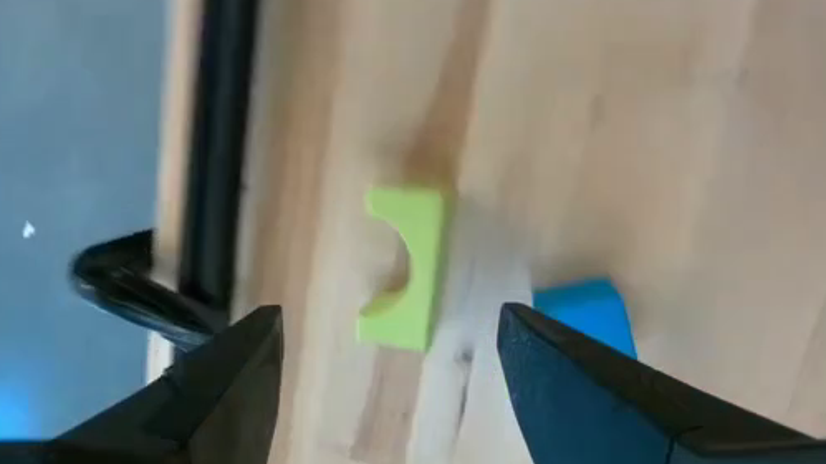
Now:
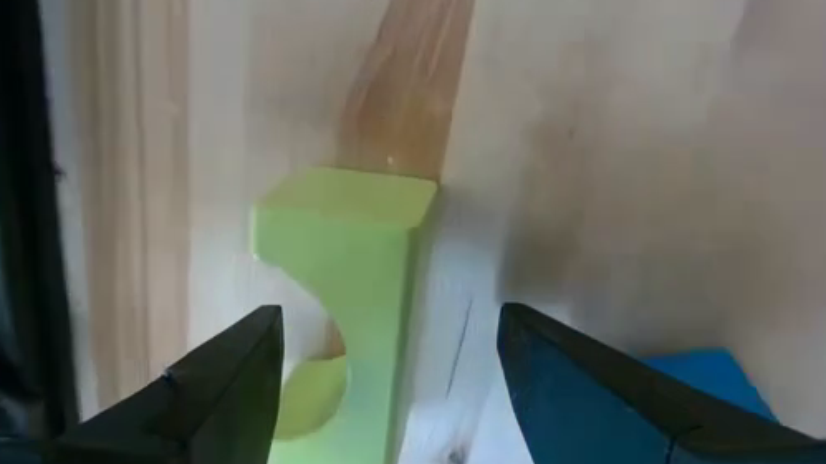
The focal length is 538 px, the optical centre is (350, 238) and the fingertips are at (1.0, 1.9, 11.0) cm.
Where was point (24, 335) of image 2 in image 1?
[218, 280]
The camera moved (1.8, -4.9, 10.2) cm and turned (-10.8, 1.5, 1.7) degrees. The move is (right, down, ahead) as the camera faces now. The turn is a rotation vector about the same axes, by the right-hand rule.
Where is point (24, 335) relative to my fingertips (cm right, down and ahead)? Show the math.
Same point in image 1: (218, 280)
Lens distortion: small
Corrected for the turn = (218, 280) rotated by (10.8, -1.5, -1.7) degrees = (202, 182)
Shift in x = 202 − 24 = 178 px
Pixels from centre = 202 − 350 = -148 px
Depth = (focal length × move right − pixels from centre × move ahead) ÷ shift = (538 × 1.8 − (-148) × 10.2) ÷ 178 = (968.4 − (-1509.6)) ÷ 178 = 2478 ÷ 178 = 13.9 cm
Right of the camera = (x − centre x) × depth ÷ focal length = (24 − 350) × 13.9 ÷ 538 = -8.4 cm
Down from the camera = (y − centre y) × depth ÷ focal length = (335 − 238) × 13.9 ÷ 538 = 2.5 cm
Offset = (right, down, depth) − fingertips = (-8.4, 2.5, 13.9) − (1.0, 1.9, 11.0) = (-9.4, 0.6, 2.9) cm
Between the fingers? no
